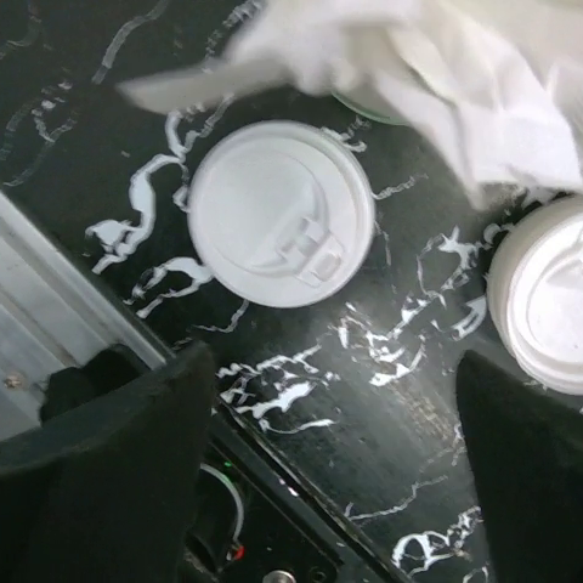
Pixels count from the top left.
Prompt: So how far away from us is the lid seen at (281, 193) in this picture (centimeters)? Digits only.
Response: 24.3

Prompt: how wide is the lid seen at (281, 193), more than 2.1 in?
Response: yes

